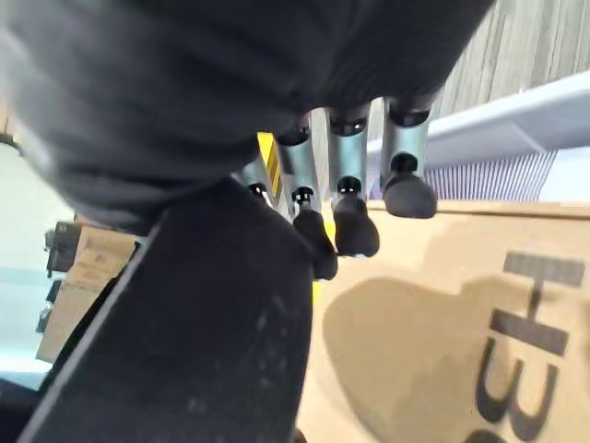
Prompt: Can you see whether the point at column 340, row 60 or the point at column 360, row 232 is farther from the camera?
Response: The point at column 360, row 232.

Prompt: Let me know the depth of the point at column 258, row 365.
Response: Approximately 2.6 inches.

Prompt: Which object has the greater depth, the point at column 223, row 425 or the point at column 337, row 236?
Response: The point at column 337, row 236.

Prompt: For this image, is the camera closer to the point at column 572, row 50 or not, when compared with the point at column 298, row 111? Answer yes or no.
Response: No.

